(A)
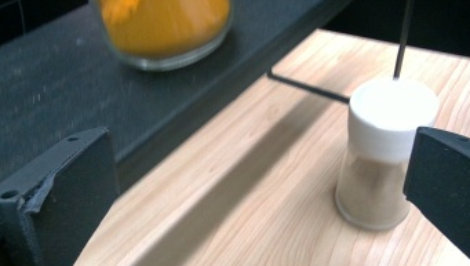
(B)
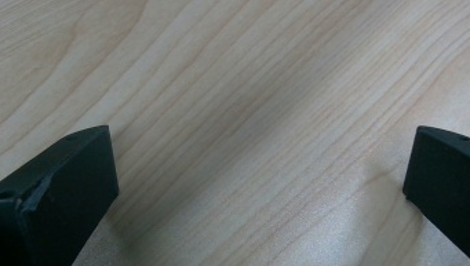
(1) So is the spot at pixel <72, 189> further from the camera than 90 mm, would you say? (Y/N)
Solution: N
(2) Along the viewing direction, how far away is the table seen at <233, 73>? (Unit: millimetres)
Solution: 116
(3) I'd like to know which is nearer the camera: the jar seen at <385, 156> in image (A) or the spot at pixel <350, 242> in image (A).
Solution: jar seen at <385, 156> in image (A)
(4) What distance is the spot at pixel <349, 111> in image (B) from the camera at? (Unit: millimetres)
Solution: 108
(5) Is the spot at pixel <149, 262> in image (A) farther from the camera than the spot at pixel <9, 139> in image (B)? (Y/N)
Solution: Y
